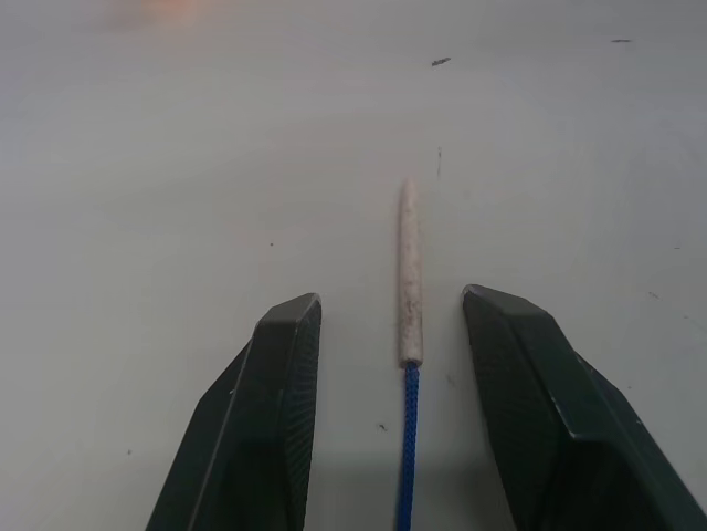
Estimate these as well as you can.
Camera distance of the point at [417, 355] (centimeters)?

I'd say 9 centimeters.

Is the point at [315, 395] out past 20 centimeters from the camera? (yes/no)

No.

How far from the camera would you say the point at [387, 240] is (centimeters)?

It's about 11 centimeters away.

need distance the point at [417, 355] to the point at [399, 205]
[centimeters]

I'd say 4 centimeters.

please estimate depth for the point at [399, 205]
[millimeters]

Estimated at 117 millimeters.

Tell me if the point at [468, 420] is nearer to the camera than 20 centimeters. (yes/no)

Yes.

